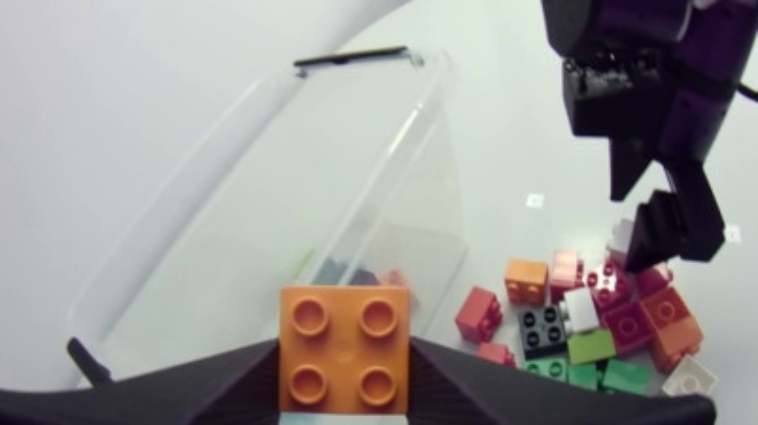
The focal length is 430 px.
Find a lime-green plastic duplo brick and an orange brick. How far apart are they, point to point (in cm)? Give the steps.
Lime-green plastic duplo brick: pixel (583, 373), depth ≈ 23.1 cm
Orange brick: pixel (344, 323), depth ≈ 9.9 cm
Offset across the image ≈ 16.6 cm
Depth offset = 23.1 - 9.9 = 13.2 cm
Distance = sqrt(offset across the image^2 + depth offset^2) = sqrt(16.6^2 + 13.2^2) = 21.2 cm
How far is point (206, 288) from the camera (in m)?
0.335
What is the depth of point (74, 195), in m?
0.478
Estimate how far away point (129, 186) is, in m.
0.539
